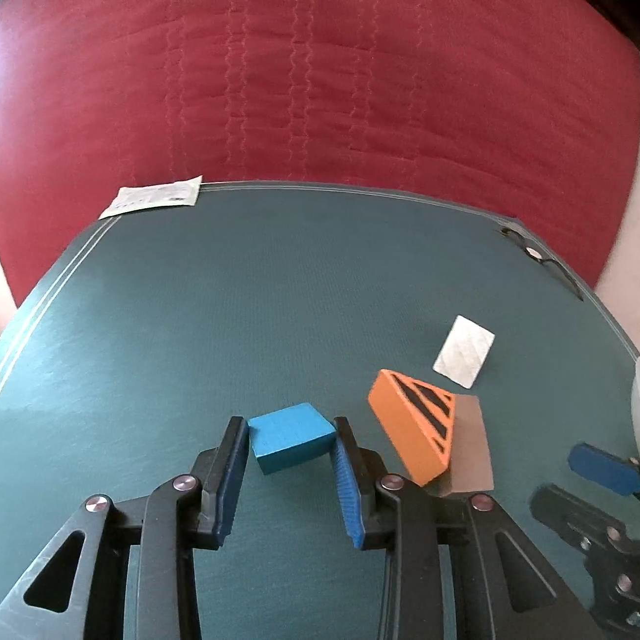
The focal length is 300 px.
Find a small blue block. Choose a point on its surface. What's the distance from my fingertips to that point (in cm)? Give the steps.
Where the fingertips would meet: pixel (291, 424), depth ≈ 13.1 cm
Small blue block: pixel (293, 438), depth ≈ 10.6 cm
Forward = object depth - fingertip depth = 10.6 - 13.1 = -2.5 cm
Right of the fingertips ≈ 0.1 cm
Down from the fingertips ≈ -0.1 cm
Distance = √(forward² + right² + down²) = √((-2.5)² + 0.1² + (-0.1)²) = 2.5 cm
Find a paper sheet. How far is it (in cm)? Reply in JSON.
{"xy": [155, 197], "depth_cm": 36.4}
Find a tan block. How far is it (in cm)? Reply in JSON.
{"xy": [472, 443], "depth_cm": 13.1}
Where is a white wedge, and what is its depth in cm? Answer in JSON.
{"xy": [464, 351], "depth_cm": 17.4}
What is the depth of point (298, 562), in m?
0.105
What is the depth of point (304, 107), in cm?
36.5
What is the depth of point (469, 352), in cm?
17.3
